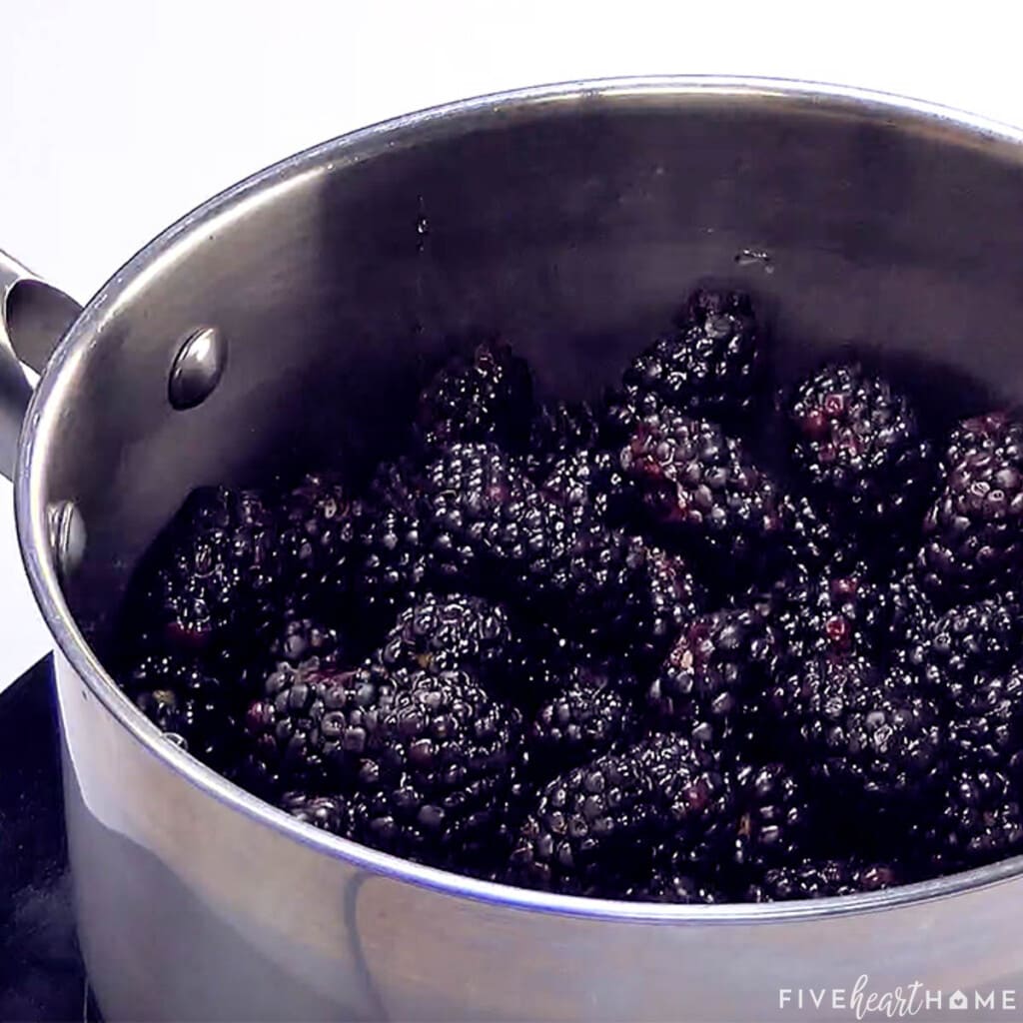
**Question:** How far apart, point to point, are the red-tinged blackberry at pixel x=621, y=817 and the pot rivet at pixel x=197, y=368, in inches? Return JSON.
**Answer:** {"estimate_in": 3.6}

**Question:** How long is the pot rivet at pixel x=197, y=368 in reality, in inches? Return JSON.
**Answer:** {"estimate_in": 0.5}

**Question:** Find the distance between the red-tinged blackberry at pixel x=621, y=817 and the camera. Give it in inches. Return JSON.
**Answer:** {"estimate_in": 12.5}

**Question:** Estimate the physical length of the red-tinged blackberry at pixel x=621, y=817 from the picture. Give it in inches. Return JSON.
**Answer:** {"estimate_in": 1.2}

